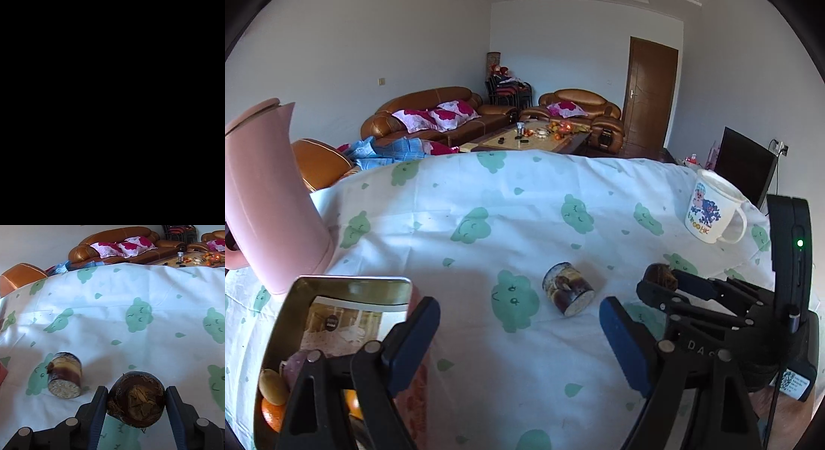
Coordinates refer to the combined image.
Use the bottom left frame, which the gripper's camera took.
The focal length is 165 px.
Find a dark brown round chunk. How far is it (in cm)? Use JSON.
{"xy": [137, 402], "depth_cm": 10.4}
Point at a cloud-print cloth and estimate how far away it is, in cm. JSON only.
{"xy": [160, 329], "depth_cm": 22.7}
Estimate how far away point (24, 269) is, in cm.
101.6
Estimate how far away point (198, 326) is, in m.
0.225
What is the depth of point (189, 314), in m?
0.242
